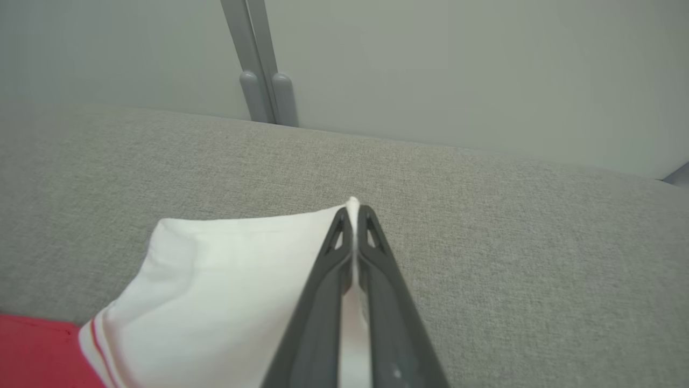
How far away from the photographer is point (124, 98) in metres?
0.614

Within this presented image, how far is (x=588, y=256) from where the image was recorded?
7.07 inches

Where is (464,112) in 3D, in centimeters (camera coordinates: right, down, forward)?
(24.5, -16.6, 53.9)

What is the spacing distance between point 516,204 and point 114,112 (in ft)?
1.274

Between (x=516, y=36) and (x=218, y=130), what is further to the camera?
(x=516, y=36)

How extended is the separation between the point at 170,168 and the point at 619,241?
34.9 cm

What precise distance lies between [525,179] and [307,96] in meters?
0.450

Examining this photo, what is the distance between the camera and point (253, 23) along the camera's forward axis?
0.456 meters

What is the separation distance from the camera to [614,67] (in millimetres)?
426

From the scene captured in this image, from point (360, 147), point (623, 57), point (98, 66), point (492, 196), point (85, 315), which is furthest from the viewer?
point (98, 66)

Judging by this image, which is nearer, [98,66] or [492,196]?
[492,196]

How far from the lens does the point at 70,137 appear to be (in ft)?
0.764

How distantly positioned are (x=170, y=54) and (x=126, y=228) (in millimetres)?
494

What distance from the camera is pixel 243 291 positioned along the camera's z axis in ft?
0.496

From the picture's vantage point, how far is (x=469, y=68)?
0.467 meters

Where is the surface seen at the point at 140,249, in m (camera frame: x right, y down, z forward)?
(-0.131, 0.036, 0.166)

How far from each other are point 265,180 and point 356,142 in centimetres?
9.3

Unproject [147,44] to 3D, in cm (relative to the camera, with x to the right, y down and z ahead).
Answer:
(-38.6, -29.2, 50.1)

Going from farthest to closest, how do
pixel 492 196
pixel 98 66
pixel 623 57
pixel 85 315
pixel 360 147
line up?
1. pixel 98 66
2. pixel 623 57
3. pixel 360 147
4. pixel 492 196
5. pixel 85 315

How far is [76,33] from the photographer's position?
1.612 feet

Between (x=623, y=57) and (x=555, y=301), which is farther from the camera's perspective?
(x=623, y=57)

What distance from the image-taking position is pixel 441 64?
467mm

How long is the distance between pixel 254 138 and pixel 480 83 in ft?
1.435
